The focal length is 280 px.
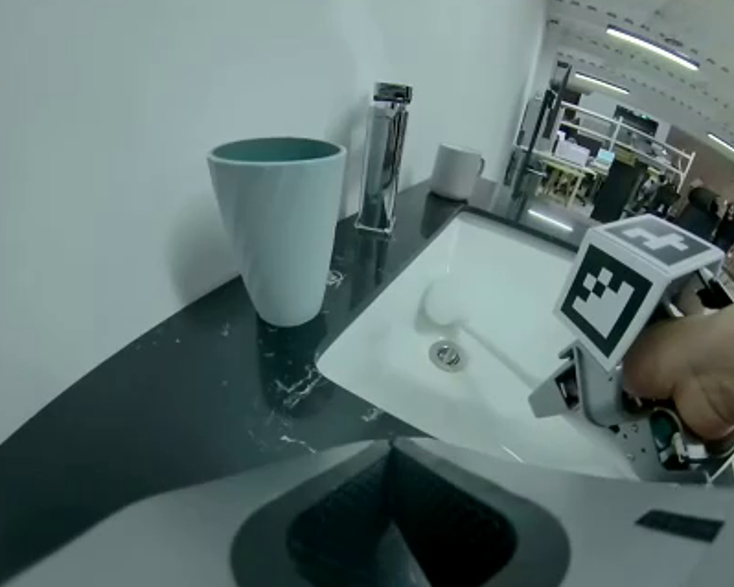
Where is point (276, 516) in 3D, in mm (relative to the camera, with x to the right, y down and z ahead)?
(-22, 52, 54)

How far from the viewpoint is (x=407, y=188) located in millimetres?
579

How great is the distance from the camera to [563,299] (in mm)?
163

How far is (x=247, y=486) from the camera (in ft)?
0.211

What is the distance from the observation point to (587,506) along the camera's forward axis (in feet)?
0.139

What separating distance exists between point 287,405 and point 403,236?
294mm

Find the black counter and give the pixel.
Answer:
(149, 400)

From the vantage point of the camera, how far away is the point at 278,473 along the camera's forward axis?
74 mm

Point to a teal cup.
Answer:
(280, 227)

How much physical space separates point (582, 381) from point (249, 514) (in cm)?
19.1

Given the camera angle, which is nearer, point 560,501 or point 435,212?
point 560,501

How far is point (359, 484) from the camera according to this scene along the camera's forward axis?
0.266 feet

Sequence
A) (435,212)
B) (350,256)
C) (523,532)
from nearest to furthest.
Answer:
(523,532), (350,256), (435,212)

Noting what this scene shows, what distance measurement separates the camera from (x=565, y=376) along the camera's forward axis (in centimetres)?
17.6

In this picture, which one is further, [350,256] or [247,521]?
[350,256]

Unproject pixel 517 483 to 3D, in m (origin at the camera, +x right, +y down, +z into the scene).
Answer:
(0.040, 0.052, 0.060)

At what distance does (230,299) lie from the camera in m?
0.267

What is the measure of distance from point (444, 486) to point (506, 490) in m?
0.019

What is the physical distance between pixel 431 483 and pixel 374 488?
0.026m
